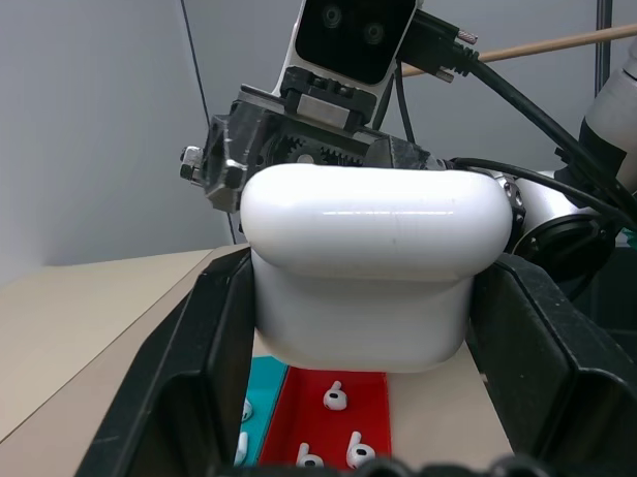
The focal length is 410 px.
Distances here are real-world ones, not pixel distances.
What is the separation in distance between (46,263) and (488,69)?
92.6cm

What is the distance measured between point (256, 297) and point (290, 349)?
14 millimetres

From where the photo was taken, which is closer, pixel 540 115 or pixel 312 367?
pixel 312 367

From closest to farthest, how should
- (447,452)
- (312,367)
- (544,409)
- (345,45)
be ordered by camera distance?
(544,409) < (312,367) < (345,45) < (447,452)

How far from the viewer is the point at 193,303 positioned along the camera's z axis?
2.89 inches

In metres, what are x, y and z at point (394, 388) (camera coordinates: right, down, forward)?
(0.057, 0.113, 0.305)

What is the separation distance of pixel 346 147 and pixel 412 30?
0.06 m

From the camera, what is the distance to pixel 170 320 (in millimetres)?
70

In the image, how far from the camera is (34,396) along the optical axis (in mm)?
372

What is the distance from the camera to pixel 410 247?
0.07m

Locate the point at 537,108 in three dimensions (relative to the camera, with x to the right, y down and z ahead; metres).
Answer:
(0.091, -0.054, 0.168)

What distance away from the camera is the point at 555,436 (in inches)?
2.54

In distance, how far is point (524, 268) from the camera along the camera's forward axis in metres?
0.08

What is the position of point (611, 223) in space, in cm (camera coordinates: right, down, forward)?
(18.8, -1.0, 25.7)

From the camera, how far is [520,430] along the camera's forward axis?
7.0cm

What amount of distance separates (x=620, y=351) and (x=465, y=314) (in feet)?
0.10

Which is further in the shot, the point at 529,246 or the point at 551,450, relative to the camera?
the point at 529,246

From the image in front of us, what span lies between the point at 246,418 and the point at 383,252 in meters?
0.27

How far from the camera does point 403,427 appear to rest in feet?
0.87

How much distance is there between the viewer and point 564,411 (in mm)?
62

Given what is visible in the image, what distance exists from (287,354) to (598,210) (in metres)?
0.23

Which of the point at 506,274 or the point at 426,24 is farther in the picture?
the point at 426,24

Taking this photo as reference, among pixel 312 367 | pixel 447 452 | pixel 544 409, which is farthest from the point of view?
pixel 447 452
